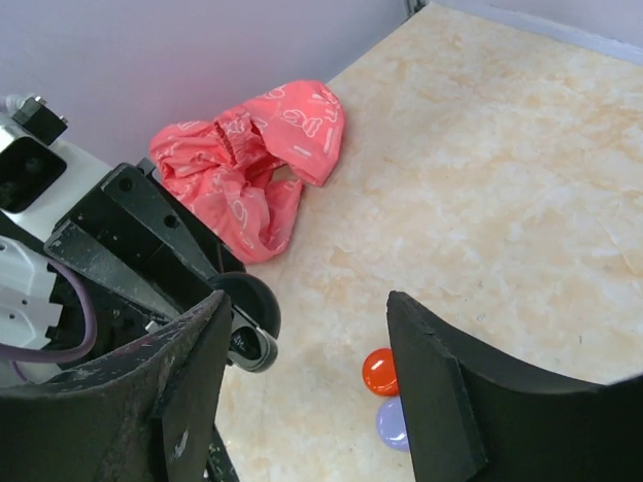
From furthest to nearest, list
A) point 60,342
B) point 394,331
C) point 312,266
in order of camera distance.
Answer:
point 312,266
point 60,342
point 394,331

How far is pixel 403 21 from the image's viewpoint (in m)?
0.833

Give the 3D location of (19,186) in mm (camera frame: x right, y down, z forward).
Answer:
(-163, -29, 215)

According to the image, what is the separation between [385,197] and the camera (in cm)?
55.7

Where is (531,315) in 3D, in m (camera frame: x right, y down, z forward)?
(0.214, 0.076, 0.408)

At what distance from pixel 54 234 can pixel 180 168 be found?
414 mm

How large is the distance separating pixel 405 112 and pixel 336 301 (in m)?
0.325

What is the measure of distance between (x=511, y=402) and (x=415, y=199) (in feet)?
1.623

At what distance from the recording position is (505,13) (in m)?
0.660

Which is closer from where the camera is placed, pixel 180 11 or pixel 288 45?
pixel 180 11

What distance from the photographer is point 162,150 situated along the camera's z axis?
62.1cm

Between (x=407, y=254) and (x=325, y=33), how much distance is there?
0.496m

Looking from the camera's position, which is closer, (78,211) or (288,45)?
(78,211)

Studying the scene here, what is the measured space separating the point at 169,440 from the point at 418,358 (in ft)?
0.207

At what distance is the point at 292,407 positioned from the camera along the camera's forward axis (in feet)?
1.474

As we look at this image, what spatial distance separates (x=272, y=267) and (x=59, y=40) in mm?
433

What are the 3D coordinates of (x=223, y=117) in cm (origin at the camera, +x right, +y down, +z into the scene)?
(-13.4, -16.8, 55.0)

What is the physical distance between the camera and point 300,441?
0.426 meters

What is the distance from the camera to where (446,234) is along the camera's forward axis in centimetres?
49.3

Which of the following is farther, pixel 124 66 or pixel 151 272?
pixel 124 66

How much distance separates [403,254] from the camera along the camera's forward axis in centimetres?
50.0

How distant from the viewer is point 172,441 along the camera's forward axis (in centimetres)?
8.7

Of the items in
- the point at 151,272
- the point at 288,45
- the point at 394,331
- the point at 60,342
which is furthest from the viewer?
the point at 288,45
